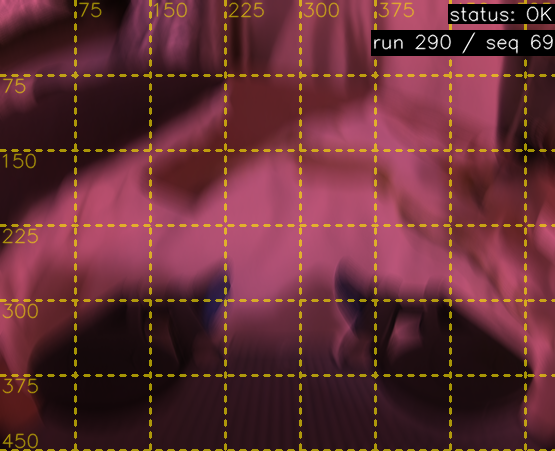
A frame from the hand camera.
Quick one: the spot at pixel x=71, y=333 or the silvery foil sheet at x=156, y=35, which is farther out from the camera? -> silvery foil sheet at x=156, y=35
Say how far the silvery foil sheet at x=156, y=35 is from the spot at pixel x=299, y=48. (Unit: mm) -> 523
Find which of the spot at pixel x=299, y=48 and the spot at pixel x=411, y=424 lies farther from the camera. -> spot at pixel x=299, y=48
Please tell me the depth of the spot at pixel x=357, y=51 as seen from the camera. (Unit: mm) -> 598
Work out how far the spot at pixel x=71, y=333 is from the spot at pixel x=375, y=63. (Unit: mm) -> 778
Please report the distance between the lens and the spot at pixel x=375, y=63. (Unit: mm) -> 582
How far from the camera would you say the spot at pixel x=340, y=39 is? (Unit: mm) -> 609
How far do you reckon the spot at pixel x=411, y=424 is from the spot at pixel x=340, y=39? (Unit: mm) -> 829
